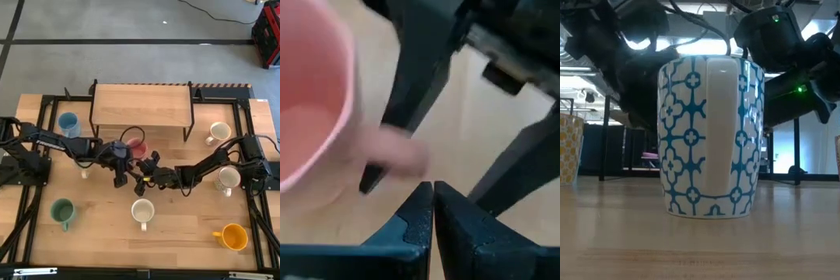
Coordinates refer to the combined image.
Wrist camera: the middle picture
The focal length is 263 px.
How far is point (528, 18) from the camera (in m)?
0.095
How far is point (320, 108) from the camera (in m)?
0.178
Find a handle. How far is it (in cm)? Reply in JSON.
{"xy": [398, 154], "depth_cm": 10.3}
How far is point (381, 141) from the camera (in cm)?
10.1
